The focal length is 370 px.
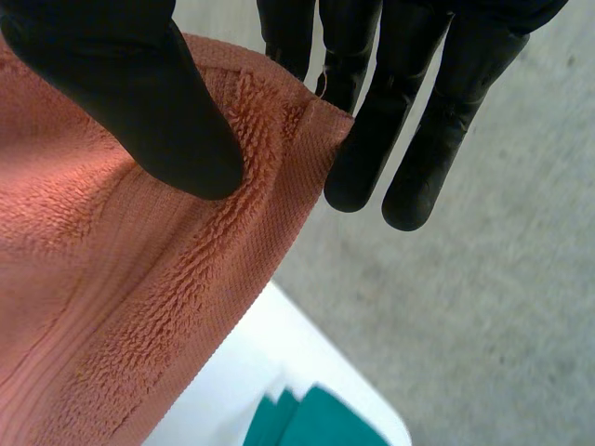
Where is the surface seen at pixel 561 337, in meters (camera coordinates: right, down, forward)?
(0.423, 0.186, 0.572)

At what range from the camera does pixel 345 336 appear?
2.287 feet

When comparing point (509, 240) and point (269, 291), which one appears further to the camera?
point (269, 291)

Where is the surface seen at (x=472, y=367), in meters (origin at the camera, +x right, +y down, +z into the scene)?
(0.306, 0.253, 0.624)

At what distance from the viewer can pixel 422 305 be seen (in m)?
0.641

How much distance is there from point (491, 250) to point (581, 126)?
0.723 feet

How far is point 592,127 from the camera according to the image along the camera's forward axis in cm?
52.7

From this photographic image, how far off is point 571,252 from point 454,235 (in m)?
0.168

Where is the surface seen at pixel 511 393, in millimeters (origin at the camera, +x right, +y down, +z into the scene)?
(365, 291, 608)

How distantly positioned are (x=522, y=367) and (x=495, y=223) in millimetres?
243

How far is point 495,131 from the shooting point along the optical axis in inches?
22.45

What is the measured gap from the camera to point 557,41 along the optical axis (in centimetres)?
52.9

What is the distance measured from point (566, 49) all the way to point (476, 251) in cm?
32.3

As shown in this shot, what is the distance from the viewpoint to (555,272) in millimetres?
565

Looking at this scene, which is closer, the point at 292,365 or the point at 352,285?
the point at 292,365

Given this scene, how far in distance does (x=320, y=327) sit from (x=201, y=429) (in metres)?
0.362

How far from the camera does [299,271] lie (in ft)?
2.340

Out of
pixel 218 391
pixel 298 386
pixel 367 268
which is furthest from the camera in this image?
pixel 367 268

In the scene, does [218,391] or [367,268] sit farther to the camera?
[367,268]

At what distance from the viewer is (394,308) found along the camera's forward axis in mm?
659

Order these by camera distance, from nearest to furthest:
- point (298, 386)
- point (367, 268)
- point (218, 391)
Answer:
point (218, 391) → point (298, 386) → point (367, 268)

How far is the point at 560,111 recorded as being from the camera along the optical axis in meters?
0.538

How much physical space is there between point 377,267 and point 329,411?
271 mm
